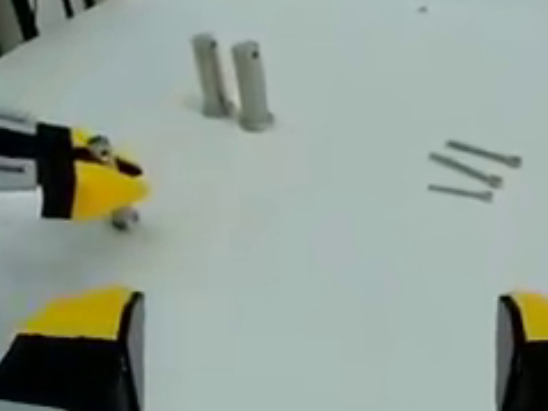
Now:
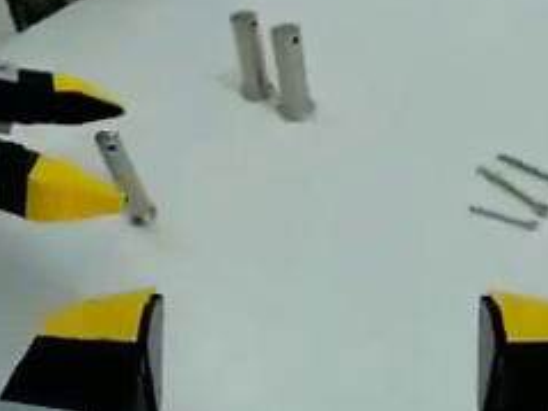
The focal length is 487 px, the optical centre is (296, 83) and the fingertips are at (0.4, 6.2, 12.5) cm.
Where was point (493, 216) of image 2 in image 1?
[449, 190]
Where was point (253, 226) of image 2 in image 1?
[232, 223]
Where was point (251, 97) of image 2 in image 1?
[212, 115]
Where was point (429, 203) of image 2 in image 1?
[390, 187]
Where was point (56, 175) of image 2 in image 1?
[92, 177]
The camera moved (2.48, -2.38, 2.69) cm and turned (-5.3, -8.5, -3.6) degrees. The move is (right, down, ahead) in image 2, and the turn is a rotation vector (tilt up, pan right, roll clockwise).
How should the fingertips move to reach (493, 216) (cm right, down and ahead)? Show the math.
In image 1: (449, 190)
Lens distortion: too large to triangulate
Estimated depth: about 24.0 cm
Right of the camera: about 10.6 cm
Down from the camera: about 7.1 cm
From the fingertips = (right, down, depth) - fingertips = (10.6, 7.1, 24.0) - (0.4, 6.2, 12.5) = (10.2, 0.9, 11.5) cm
If I closed now, would that point be between the fingertips? no
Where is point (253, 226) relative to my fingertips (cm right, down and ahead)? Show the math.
In image 1: (232, 223)
Lens distortion: small
With the camera's turn undone = (232, 223) rotated by (5.3, 8.5, 3.6) degrees = (298, 172)
Disparity in y = 172 - 226 = -54 px
Pixels from centre = 172 - 83 = 89 px
Depth = (focal length * move down - pixels from centre * move ahead) / disparity = (487 * (-2.38) - 89 * 2.69) / (-54) = (-1159.06 - 239.41) / (-54) = -1398.47 / (-54) = 25.9 cm
Right of the camera: about -2.4 cm
Down from the camera: about 7.8 cm
From the fingertips = (right, down, depth) - fingertips = (-2.4, 7.8, 25.9) - (0.4, 6.2, 12.5) = (-2.8, 1.6, 13.4) cm
If I closed now, would that point be between the fingertips? no
